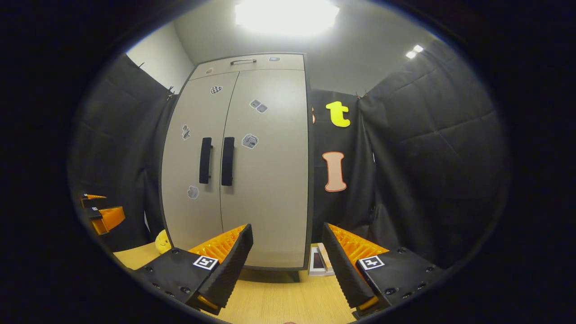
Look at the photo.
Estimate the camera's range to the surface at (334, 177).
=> The surface at (334, 177) is at a depth of 41.2 in.
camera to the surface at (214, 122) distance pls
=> The surface at (214, 122) appears at a camera distance of 17.3 in.
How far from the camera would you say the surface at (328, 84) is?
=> The camera sees the surface at (328, 84) at a depth of 45.7 in.
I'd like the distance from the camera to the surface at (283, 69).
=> Looking through the camera, the surface at (283, 69) is about 17.5 in away.
